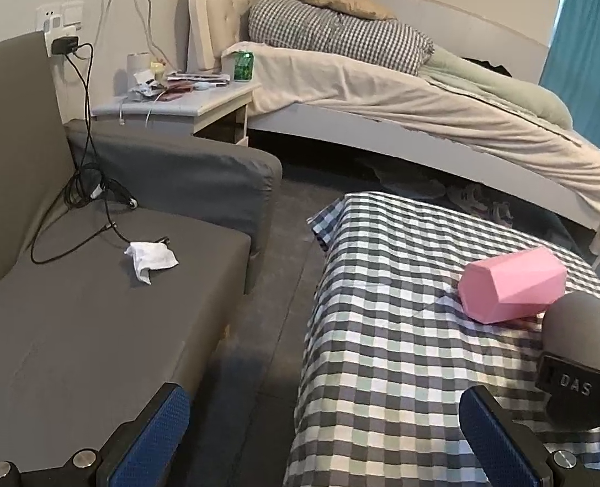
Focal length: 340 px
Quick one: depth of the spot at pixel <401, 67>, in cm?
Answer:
Somewhere near 125.1 centimetres.
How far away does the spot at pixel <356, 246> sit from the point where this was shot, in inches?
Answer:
Approximately 12.5 inches.
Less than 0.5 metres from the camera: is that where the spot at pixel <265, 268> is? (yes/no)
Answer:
No
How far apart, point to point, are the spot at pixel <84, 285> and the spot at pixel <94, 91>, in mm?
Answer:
Around 693 millimetres.
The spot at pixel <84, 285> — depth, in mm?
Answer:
Maybe 495 millimetres.
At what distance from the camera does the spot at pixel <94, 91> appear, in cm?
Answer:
It's 83.1 centimetres away.
